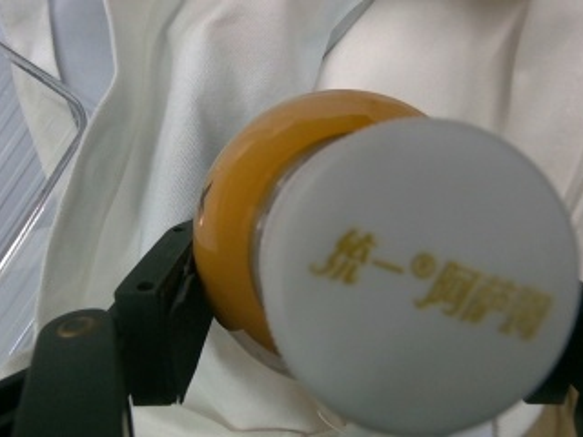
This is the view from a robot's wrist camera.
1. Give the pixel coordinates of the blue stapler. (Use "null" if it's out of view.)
null
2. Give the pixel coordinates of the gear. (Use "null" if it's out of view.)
null
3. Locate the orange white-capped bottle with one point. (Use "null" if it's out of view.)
347,264
